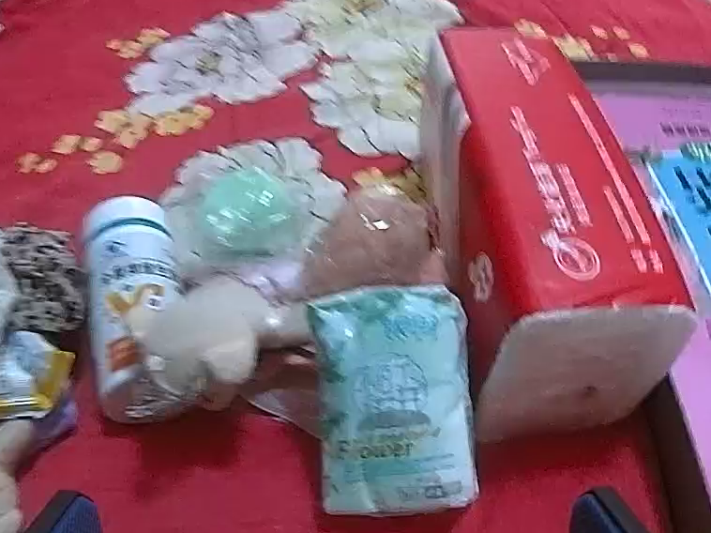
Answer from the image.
Would a hand coming straight in from the right edge of the frame pass the green tissue pack at pixel x=398, y=404's horizontal position before reaching the beige plush animal at pixel x=205, y=339's?
yes
If objects are stored in an array ordered by image column, with index 0 at the left, which gets the last index: the green tissue pack at pixel x=398, y=404 or the beige plush animal at pixel x=205, y=339?
the green tissue pack
To move the red box at pixel x=552, y=207 farther from the middle of the picture, which way would it have to go, left or right?
right
